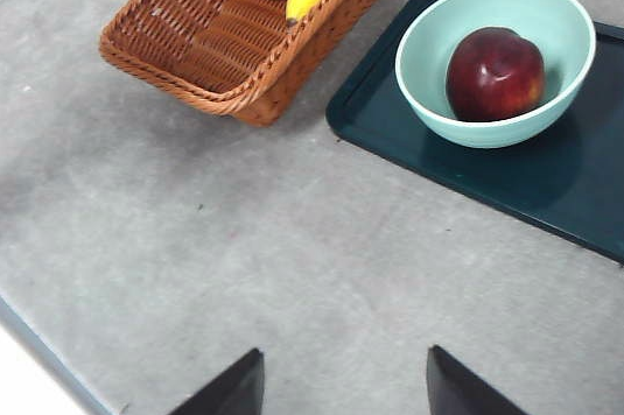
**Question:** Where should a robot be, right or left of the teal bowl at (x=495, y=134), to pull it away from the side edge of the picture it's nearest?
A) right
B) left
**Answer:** B)

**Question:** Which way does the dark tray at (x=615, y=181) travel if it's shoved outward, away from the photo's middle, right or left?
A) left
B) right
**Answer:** B)

